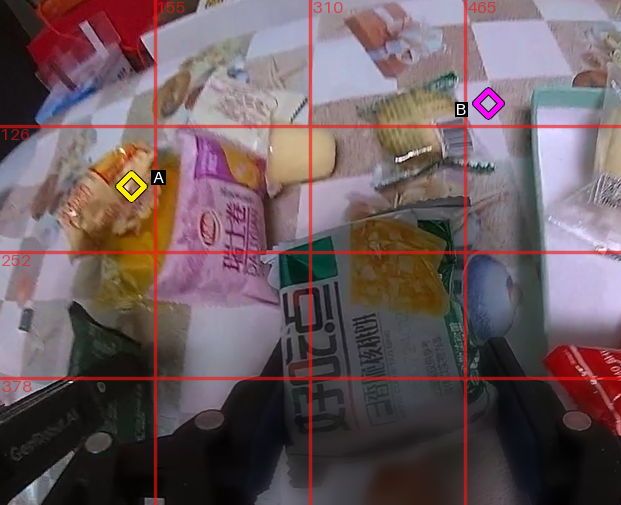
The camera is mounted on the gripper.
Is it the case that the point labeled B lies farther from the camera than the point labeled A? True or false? False
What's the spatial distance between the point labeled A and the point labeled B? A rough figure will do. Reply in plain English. The point labeled A and the point labeled B sit about 10 inches from each other.
